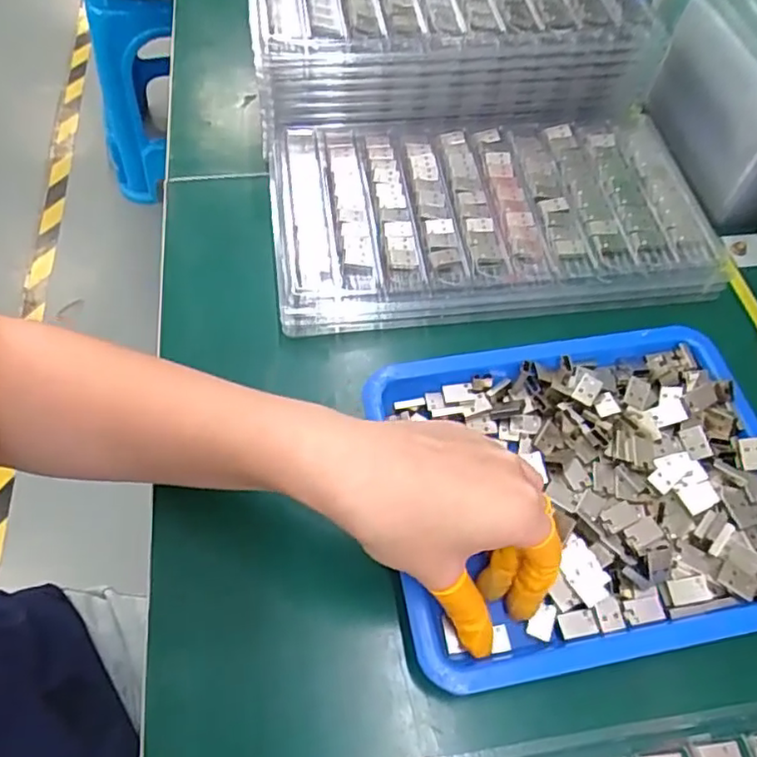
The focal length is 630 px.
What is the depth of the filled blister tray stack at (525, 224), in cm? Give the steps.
Edge pixels: (272, 236), (698, 201)
True size ≈ 30.0 cm
Size in pixels = √((698 - 272)² + (236 - 201)²) = 427 px
Distance from the camera = focal length · true size / size in pixels = 630 · 30.0 / 427 = 44.3 cm
